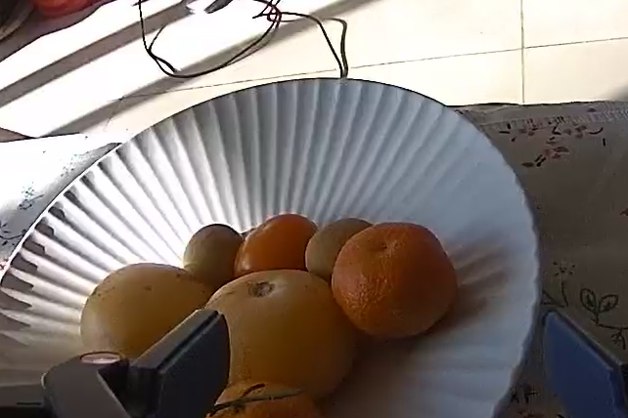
Q1. I need the width of the orange at (394, 281).
1) 73 millimetres 2) 151 millimetres 3) 35 millimetres
A1. 3

Q2. How far from the camera would you say the white ribbed plate is?
1) 294 millimetres 2) 161 millimetres 3) 977 millimetres 4) 536 millimetres
A2. 1

